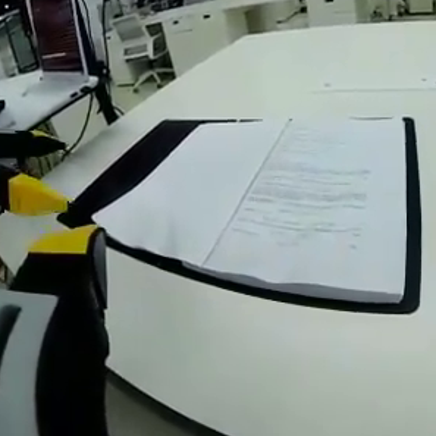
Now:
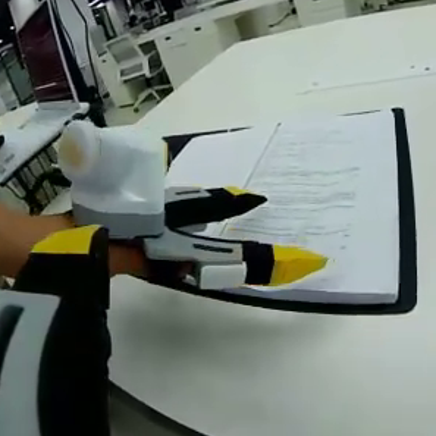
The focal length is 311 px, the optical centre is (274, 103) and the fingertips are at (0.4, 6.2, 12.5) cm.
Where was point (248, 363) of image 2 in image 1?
[250, 354]
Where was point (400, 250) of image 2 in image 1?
[406, 253]
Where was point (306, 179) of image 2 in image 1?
[316, 177]
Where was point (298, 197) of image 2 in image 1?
[308, 193]
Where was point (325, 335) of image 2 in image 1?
[329, 330]
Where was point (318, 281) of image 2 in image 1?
[325, 277]
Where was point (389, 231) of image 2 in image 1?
[397, 234]
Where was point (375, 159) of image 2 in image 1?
[385, 164]
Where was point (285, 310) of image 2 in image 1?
[290, 303]
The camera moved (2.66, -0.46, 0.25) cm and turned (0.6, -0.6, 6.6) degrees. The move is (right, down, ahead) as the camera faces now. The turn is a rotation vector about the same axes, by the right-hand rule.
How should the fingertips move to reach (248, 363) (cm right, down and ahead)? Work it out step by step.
Same point in image 1: (250, 354)
Lens distortion: too large to triangulate
Depth ~ 17.8 cm
Right of the camera ~ -2.0 cm
Down from the camera ~ 20.2 cm
Offset = (right, down, depth) - fingertips = (-2.0, 20.2, 17.8) - (0.4, 6.2, 12.5) = (-2.4, 14.0, 5.3) cm
Would closing now pinch that exact spot? no
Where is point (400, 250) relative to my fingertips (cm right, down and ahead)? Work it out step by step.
Same point in image 1: (406, 253)
Lens distortion: too large to triangulate
Depth ~ 23.3 cm
Right of the camera ~ 10.9 cm
Down from the camera ~ 12.8 cm
Offset = (right, down, depth) - fingertips = (10.9, 12.8, 23.3) - (0.4, 6.2, 12.5) = (10.5, 6.6, 10.8) cm
Would closing now pinch that exact spot? no
